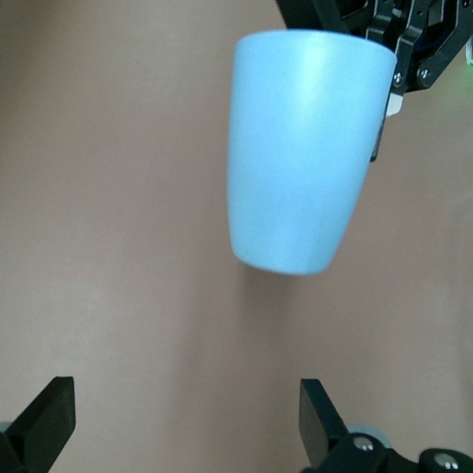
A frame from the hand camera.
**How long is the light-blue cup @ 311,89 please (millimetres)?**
My estimate is 108 mm.

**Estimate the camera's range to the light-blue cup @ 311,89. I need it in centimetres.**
Approximately 16.2 cm.

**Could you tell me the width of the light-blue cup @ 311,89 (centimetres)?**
6.9 cm

